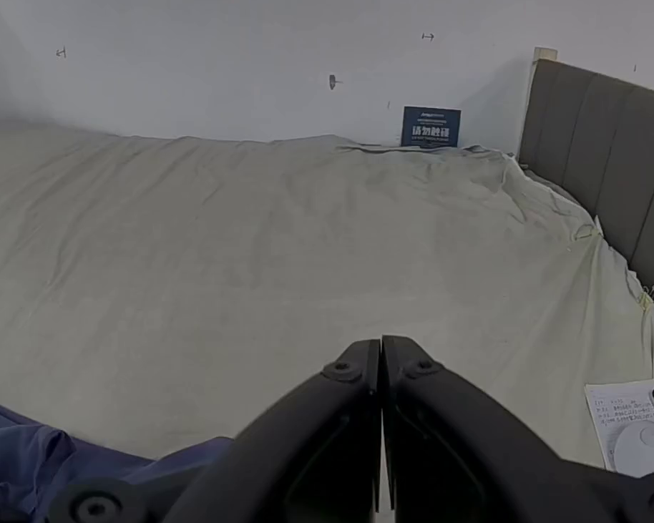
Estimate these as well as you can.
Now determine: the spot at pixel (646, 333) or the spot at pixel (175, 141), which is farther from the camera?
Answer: The spot at pixel (175, 141)
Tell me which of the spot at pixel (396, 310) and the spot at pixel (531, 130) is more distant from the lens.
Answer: The spot at pixel (531, 130)
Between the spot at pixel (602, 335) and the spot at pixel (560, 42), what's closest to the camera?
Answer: The spot at pixel (602, 335)
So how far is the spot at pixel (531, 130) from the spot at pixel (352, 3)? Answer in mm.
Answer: ~626 mm
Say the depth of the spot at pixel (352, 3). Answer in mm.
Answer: ~984 mm
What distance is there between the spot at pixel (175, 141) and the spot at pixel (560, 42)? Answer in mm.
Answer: ~1229 mm
